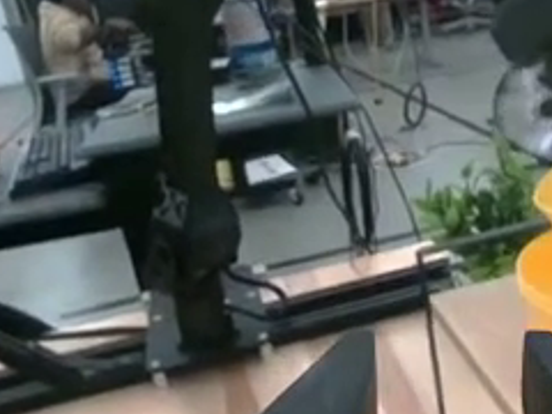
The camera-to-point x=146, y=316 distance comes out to 34.5 inches.
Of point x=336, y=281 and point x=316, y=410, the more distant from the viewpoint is point x=336, y=281.
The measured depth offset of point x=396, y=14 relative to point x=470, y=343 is 166.0 inches.
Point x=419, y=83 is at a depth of 181.3 inches.
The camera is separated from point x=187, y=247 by 28.0 inches.
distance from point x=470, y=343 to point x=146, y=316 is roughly 20.6 inches
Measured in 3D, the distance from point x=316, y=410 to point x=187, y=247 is 25.2 inches.
